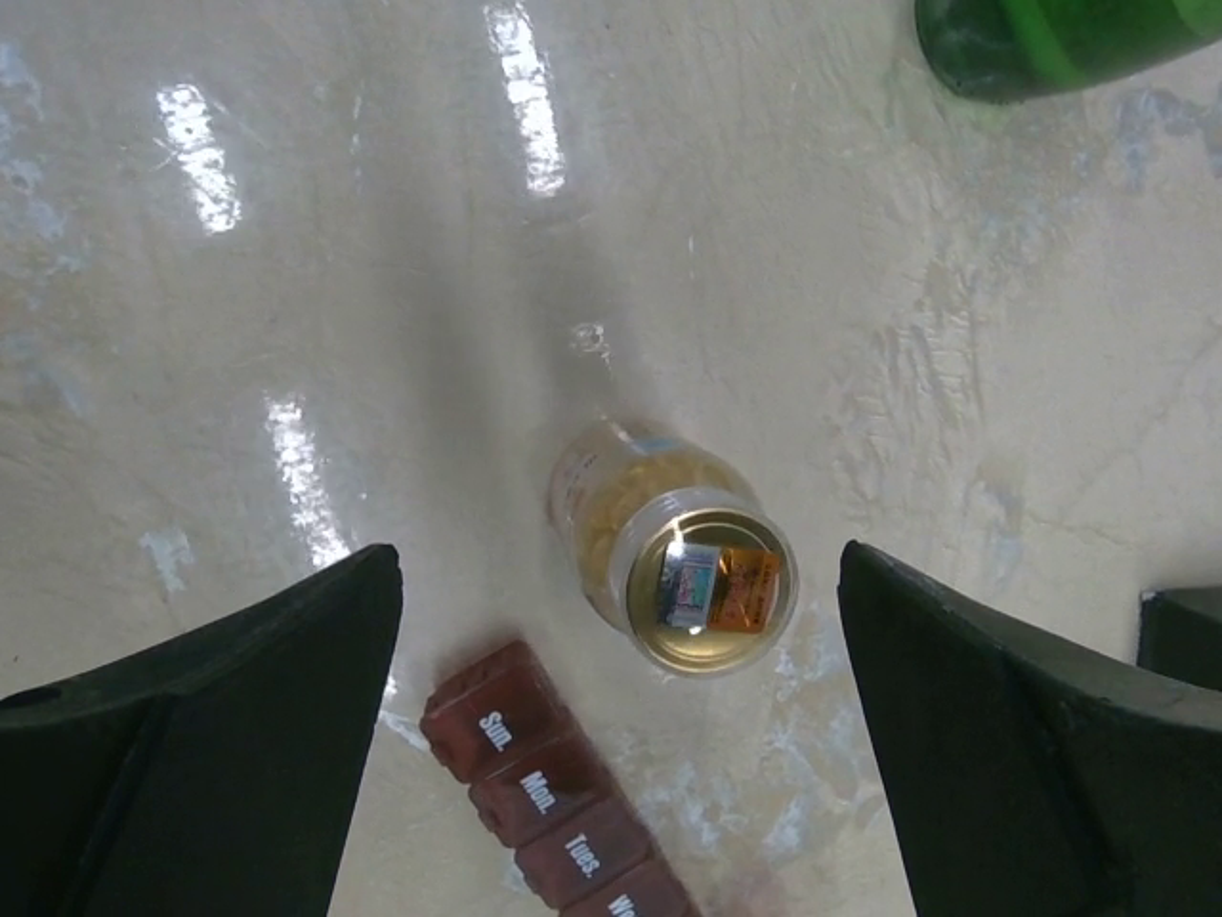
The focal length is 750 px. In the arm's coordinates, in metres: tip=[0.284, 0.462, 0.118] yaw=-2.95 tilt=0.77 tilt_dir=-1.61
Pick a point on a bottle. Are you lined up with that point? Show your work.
Bottle: at (995, 48)
Spot straight below the gripper: (607, 545)
Gap right in the image ~ 0.122 m
Gap up in the image ~ 0.130 m
Image right, in the arm's axes = (cos(yaw), sin(yaw)) = (cos(-2.95), sin(-2.95)) = (-0.982, -0.190)
Image up, in the arm's axes = (-sin(yaw), cos(yaw)) = (0.190, -0.982)
Move = gap right * image right + gap up * image up = 0.122 * (-0.982, -0.190) + 0.130 * (0.190, -0.982) = (-0.095, -0.151) m
New position = tip + move = (0.284, 0.462) + (-0.095, -0.151) = (0.189, 0.311) m
Length of the move = sqrt((-0.095)**2 + (-0.151)**2) = 0.178 m
Lined up (within 0.02 m)? 0.178 >= 0.02, so no
